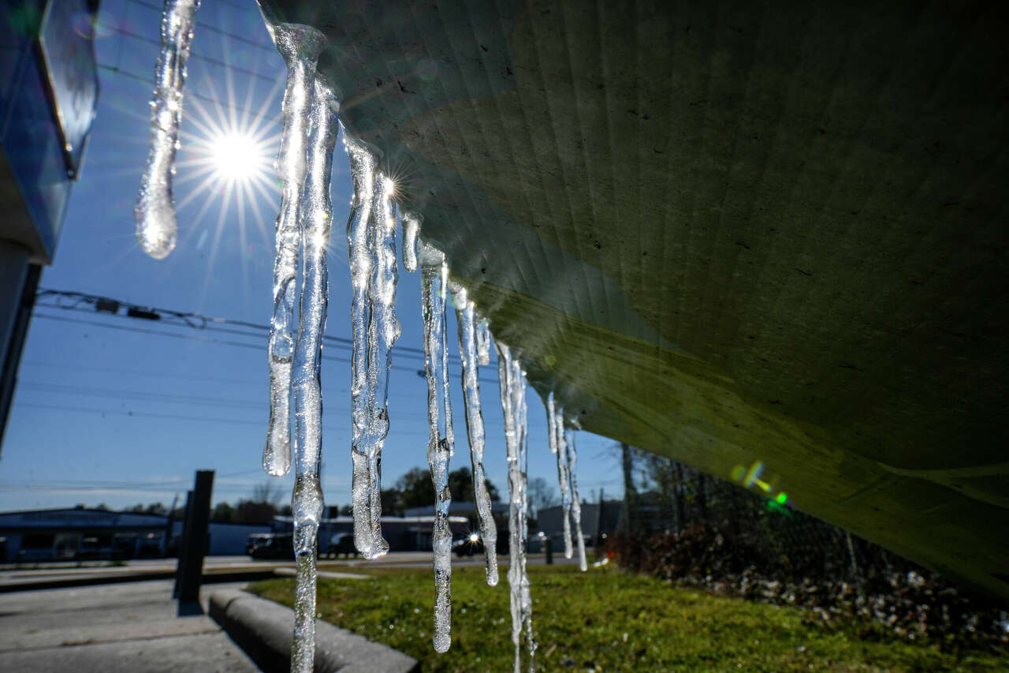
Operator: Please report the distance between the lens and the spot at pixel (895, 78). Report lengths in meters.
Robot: 0.687 m
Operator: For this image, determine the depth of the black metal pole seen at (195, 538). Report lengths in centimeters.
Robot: 431.7 cm
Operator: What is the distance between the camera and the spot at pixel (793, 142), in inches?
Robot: 29.2 in
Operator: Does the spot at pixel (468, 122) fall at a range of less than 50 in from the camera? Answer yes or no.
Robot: Yes
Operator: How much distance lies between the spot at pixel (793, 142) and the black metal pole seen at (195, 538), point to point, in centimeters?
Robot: 462.4 cm
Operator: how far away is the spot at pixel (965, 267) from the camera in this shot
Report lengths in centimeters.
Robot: 78.3 cm
